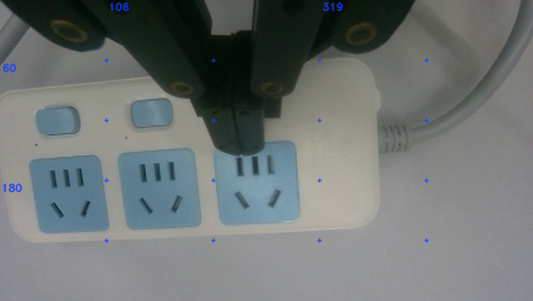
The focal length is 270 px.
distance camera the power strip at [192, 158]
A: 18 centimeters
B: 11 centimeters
B: 11 centimeters
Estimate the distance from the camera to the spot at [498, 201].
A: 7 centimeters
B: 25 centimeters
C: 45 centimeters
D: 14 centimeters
D: 14 centimeters
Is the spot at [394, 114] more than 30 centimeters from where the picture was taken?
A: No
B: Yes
A: No
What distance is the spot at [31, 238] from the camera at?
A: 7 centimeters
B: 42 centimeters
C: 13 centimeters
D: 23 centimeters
C: 13 centimeters
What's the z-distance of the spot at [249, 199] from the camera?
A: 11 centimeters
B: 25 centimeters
A: 11 centimeters
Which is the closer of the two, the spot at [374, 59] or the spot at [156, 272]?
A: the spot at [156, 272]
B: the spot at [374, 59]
B: the spot at [374, 59]
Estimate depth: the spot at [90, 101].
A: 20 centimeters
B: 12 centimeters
B: 12 centimeters
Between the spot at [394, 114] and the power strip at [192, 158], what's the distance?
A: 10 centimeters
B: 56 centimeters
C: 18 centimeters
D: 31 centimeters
A: 10 centimeters
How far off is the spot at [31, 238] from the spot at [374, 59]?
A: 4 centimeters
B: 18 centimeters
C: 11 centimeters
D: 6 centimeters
B: 18 centimeters
